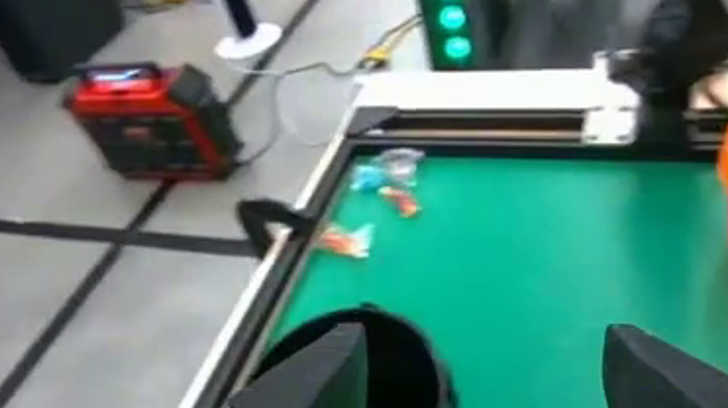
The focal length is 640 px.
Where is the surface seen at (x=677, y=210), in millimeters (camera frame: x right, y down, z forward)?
(309, 6, 595)

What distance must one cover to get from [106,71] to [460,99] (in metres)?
1.799

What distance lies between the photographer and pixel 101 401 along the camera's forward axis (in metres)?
1.735

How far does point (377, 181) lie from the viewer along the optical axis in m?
0.746

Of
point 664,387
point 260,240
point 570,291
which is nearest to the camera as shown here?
point 664,387

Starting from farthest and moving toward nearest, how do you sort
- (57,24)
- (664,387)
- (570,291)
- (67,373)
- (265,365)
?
(57,24), (67,373), (570,291), (265,365), (664,387)

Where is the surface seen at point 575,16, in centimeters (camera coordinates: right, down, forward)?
(80.6, -70.8, 237.6)

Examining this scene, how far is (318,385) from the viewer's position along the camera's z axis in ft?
0.260

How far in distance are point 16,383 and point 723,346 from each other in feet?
6.311

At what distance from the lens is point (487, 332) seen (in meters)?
0.554

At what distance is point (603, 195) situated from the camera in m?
0.638

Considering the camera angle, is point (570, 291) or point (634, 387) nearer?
point (634, 387)

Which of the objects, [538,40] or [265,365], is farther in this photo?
[538,40]

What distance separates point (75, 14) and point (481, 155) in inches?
124.91

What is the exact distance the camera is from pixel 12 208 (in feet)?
8.496

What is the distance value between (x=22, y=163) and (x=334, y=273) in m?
2.592

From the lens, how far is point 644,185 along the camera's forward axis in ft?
2.073

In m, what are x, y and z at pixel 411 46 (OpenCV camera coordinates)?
(0.208, -0.660, 2.718)

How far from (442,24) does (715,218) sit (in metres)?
1.815

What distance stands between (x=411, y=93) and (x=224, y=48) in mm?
2424

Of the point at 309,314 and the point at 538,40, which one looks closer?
the point at 309,314

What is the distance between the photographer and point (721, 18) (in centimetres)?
54.8

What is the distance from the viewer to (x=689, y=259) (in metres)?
0.549
